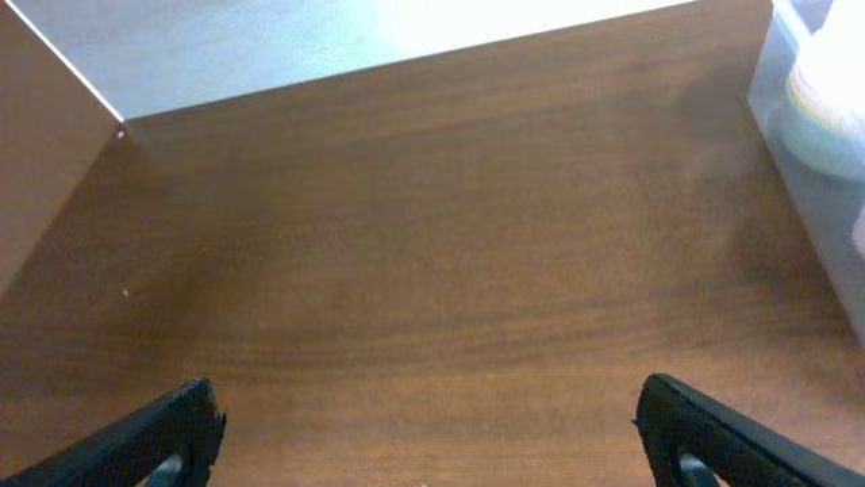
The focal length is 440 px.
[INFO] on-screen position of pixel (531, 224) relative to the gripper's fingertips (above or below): above
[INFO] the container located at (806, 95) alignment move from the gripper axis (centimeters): right 26.2, up 3.2
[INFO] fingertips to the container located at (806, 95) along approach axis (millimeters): 252
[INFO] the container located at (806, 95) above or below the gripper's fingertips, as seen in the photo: above
